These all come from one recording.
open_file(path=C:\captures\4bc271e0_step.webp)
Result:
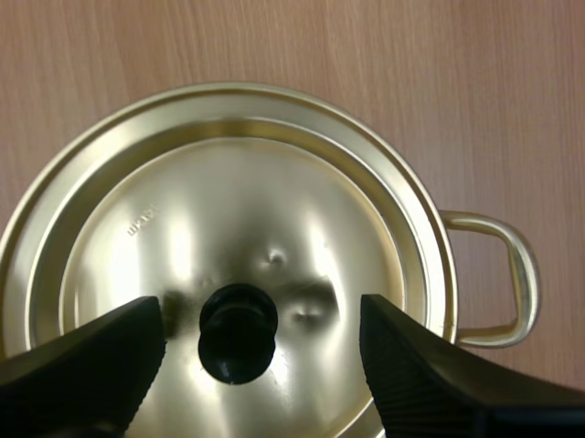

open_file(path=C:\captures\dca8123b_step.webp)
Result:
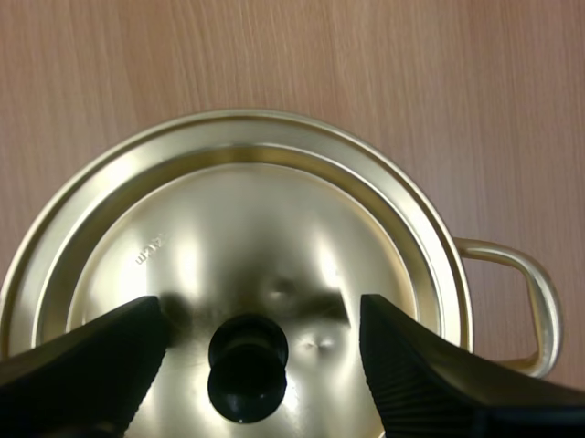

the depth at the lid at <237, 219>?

roughly 13.3cm

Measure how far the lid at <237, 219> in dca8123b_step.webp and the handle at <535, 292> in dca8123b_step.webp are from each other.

roughly 11.1cm

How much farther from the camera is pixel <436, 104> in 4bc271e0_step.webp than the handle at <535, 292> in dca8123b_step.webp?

9.2cm

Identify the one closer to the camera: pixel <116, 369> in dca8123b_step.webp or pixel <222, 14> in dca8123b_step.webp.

pixel <116, 369> in dca8123b_step.webp

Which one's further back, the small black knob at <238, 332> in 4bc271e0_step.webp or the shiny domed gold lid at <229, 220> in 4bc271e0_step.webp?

the shiny domed gold lid

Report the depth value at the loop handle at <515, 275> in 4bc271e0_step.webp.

roughly 12.8cm

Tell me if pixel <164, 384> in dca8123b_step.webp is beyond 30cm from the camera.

no

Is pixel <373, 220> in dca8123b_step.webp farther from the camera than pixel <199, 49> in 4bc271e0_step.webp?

no

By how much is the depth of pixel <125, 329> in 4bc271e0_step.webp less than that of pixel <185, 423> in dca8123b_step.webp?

3.3cm

